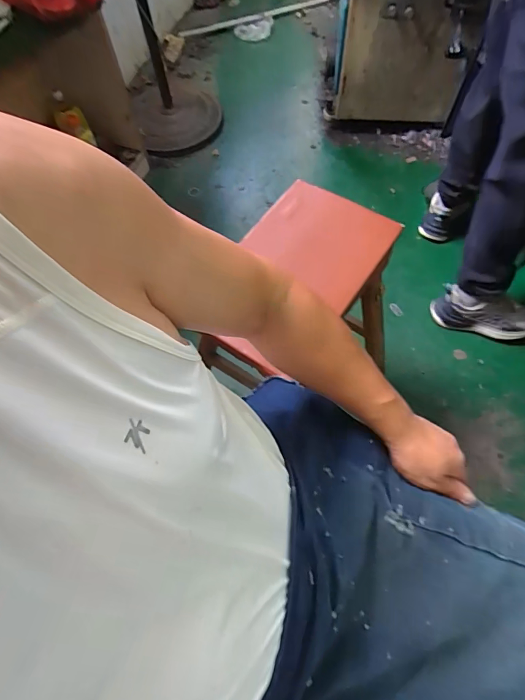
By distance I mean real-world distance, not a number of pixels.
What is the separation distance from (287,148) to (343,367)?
4.595 feet

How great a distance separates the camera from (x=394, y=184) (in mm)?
1495

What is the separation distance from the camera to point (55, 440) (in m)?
0.198

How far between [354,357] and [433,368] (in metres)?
0.833

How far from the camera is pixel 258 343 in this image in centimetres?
44.7

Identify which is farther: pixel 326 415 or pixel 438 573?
pixel 326 415

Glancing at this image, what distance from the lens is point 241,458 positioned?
309mm

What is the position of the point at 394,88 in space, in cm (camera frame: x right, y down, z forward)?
(44.0, -87.3, 135.8)

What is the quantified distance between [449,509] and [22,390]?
0.457 meters

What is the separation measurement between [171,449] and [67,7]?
1.069 meters

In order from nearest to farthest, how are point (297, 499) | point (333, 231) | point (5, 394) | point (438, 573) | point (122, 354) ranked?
point (5, 394), point (122, 354), point (297, 499), point (438, 573), point (333, 231)

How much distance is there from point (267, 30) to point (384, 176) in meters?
0.888

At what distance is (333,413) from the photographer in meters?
0.521

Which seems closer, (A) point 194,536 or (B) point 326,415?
(A) point 194,536

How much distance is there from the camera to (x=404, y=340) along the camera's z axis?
1.202 metres

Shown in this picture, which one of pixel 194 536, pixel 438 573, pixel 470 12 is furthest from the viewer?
pixel 470 12

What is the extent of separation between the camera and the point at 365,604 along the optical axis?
430 mm

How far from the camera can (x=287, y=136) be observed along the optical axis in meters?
1.644

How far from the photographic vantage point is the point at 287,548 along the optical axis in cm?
33.9

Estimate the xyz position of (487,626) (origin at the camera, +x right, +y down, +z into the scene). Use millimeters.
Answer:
(236, 289, 441)

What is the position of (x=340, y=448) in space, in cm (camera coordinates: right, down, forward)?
(8.9, 11.2, 47.9)

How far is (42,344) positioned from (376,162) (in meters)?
1.572

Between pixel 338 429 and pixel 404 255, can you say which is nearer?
pixel 338 429
